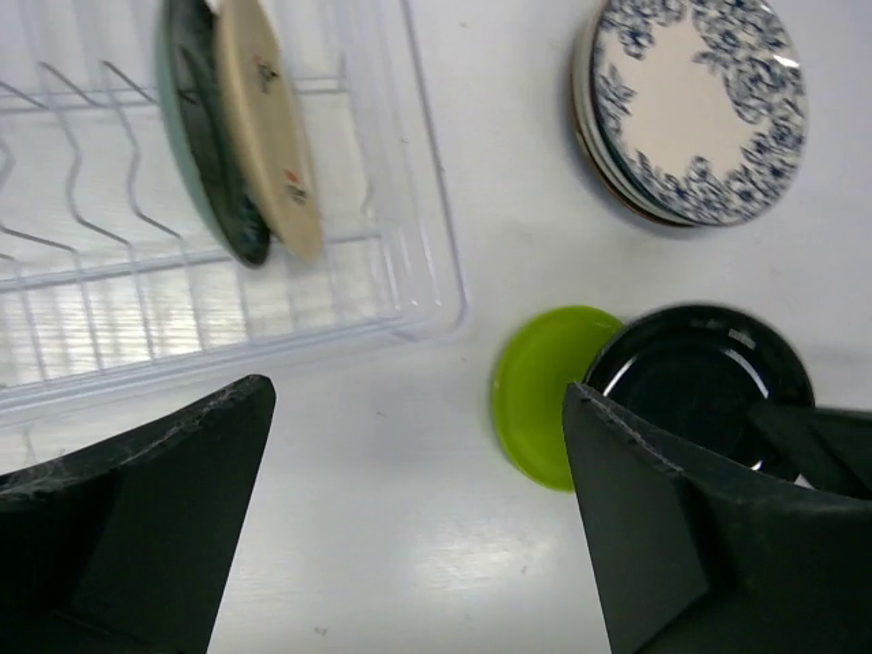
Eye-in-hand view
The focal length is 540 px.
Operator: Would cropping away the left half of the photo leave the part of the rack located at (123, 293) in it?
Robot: no
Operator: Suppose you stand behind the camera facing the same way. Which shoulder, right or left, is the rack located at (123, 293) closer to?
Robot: left
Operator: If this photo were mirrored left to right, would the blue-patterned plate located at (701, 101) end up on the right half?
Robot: no
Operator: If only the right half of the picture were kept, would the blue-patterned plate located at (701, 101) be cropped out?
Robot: no
